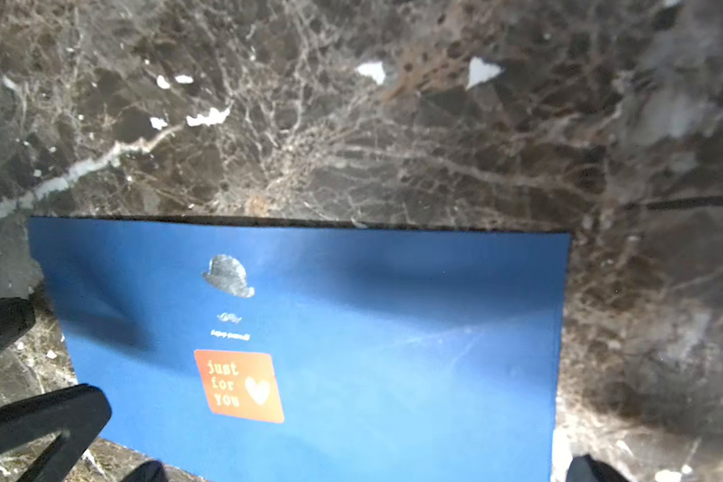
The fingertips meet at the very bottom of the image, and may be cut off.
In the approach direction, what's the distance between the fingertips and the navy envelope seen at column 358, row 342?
roughly 4.4 cm

